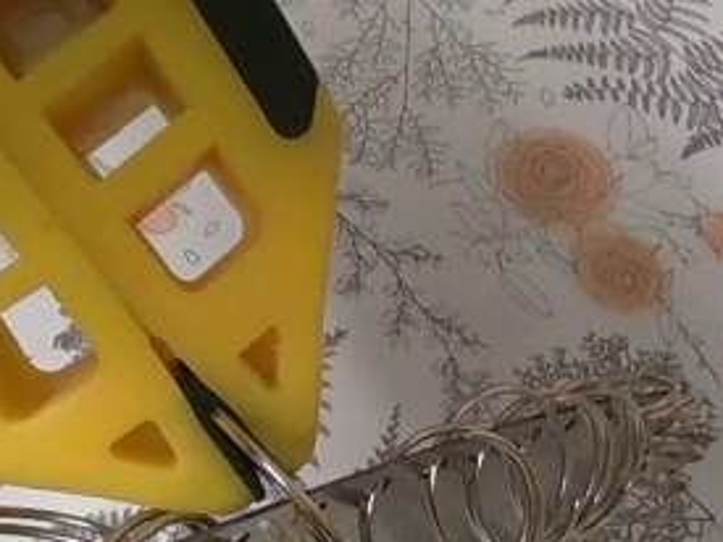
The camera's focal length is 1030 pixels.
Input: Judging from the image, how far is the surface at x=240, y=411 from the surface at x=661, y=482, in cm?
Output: Around 20.8 centimeters.
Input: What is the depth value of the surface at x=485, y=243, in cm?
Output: Around 32.4 centimeters.
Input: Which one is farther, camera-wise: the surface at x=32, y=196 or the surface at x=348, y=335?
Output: The surface at x=348, y=335.
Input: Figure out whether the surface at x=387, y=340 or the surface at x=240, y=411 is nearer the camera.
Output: The surface at x=240, y=411.
